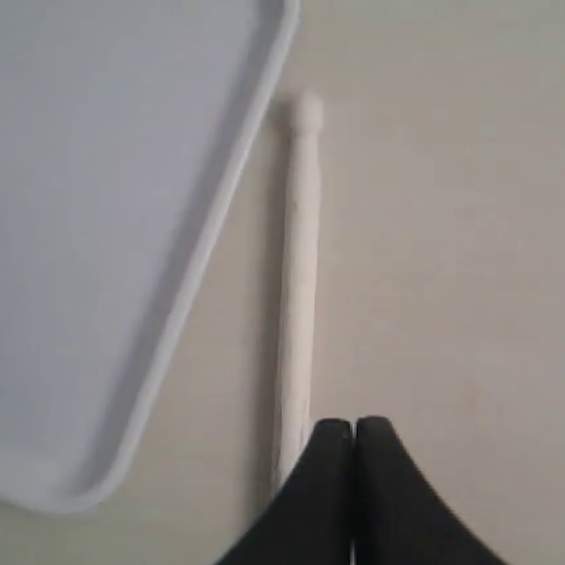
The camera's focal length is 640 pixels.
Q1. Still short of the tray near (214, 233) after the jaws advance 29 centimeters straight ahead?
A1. Nope.

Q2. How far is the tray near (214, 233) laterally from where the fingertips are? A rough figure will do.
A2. Left: 2 inches.

